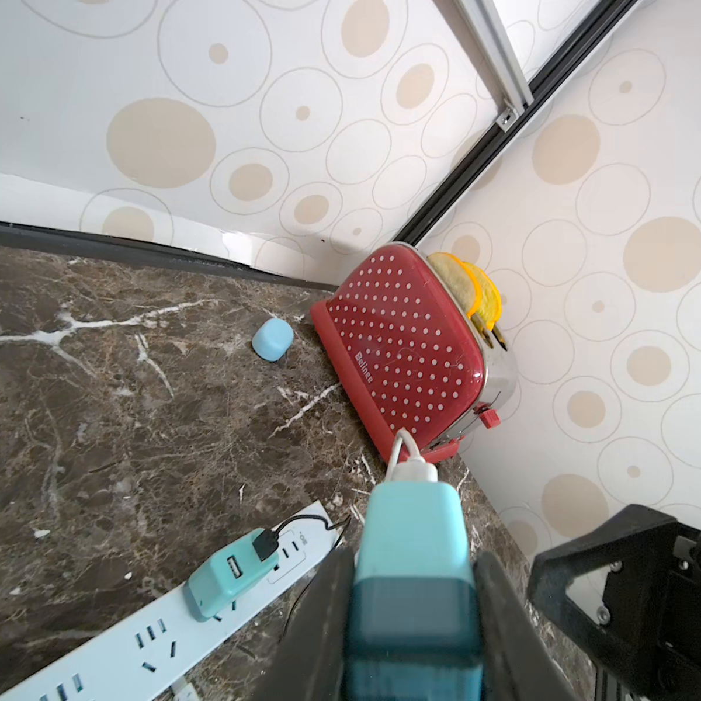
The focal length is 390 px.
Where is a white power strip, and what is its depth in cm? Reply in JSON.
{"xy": [127, 665], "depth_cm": 21.2}
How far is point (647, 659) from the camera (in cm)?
15.7
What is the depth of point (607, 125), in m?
0.62
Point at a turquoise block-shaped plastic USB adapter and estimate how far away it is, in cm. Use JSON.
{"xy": [232, 571], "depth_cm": 23.5}
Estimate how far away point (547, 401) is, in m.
0.68
